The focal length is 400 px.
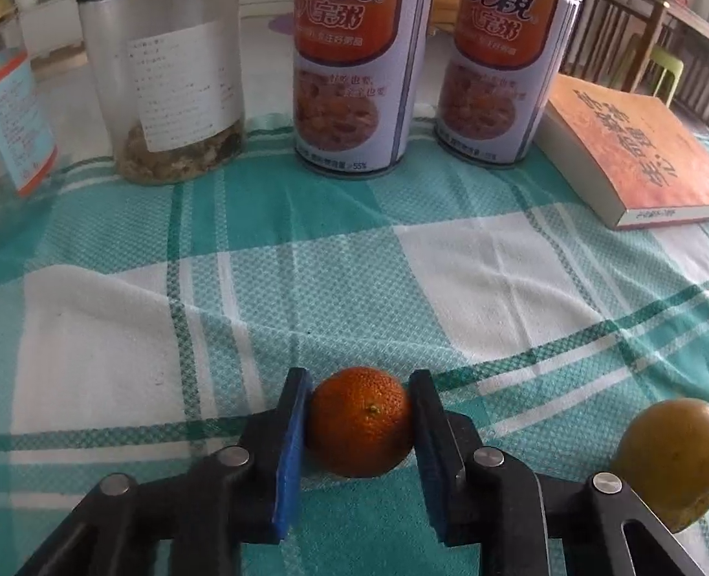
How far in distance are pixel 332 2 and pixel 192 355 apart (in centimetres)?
15.1

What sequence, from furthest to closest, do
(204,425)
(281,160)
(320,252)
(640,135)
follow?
(640,135)
(281,160)
(320,252)
(204,425)

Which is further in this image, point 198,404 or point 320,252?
point 320,252

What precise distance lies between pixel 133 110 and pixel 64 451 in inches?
5.90

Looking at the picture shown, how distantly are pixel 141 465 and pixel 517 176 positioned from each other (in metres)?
0.229

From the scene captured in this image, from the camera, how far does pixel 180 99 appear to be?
0.526 ft

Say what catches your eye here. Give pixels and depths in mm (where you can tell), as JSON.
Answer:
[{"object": "orange book", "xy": [640, 151], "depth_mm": 213}, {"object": "teal-and-white checked cloth", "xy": [426, 264], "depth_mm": 165}, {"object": "black-lidded jar", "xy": [164, 70], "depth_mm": 146}, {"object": "yellow-green round fruit", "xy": [678, 461]}, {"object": "small orange tangerine", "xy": [359, 422], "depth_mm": 98}]

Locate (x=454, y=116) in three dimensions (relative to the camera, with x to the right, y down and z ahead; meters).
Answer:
(0.060, -0.102, 0.218)

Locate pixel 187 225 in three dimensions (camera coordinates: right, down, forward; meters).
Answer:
(-0.074, -0.028, 0.166)

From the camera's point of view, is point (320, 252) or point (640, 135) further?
point (640, 135)

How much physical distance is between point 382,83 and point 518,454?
16.1 cm

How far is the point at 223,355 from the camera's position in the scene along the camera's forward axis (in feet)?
0.430

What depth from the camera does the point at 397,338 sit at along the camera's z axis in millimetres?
142

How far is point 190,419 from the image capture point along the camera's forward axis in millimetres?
116

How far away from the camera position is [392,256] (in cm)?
16.5

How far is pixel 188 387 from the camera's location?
0.401 feet

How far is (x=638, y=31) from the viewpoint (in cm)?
112.3

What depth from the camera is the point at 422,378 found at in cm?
11.3
